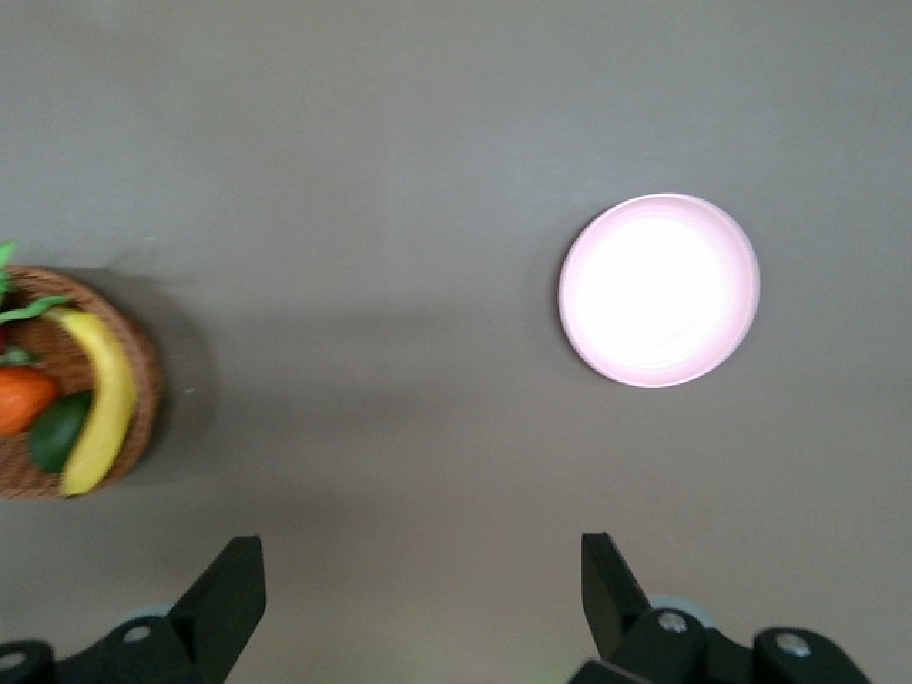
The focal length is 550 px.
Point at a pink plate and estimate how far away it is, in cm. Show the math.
Pixel: (660, 277)
Edge pixels: (559, 290), (758, 290)
Apparent size = 758 - 559 = 199 px
Real size ≈ 20.0 cm
Distance from the camera = focal length × real size / apparent size = 550 × 20.0 / 199 = 55.3 cm
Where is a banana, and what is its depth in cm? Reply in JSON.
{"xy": [103, 435], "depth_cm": 55.5}
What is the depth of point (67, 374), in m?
0.609
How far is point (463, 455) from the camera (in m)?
0.619
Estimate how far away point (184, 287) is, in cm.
59.8
